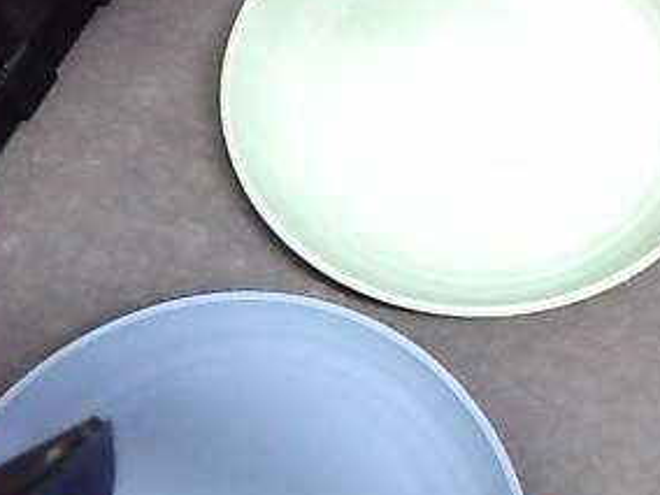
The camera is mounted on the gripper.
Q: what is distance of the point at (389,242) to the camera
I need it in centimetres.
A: About 39.2 cm.
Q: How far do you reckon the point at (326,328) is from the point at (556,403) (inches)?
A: About 3.3 in.
